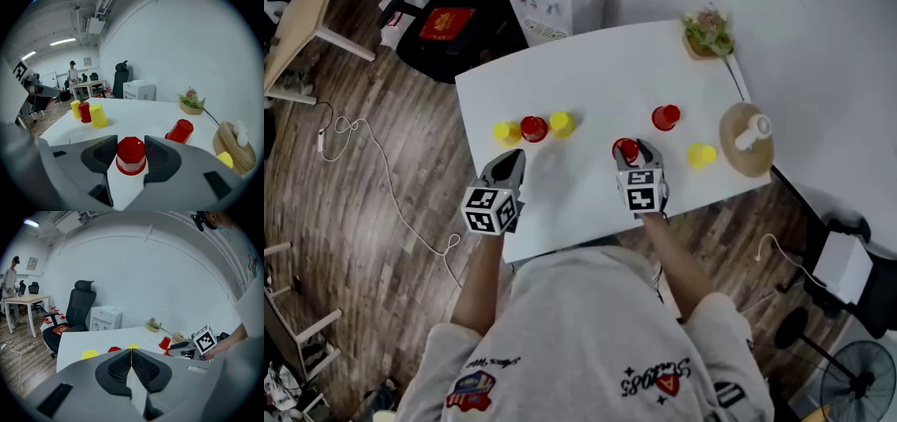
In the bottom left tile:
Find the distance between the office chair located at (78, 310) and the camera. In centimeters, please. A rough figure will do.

73 centimeters.

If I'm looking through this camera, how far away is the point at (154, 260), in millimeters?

701 millimeters.

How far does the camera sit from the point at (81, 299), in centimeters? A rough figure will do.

73 centimeters.

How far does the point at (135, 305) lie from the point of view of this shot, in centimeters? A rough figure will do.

87 centimeters.

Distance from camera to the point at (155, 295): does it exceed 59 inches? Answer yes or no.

No.

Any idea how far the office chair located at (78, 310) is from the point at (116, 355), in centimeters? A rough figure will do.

98 centimeters.

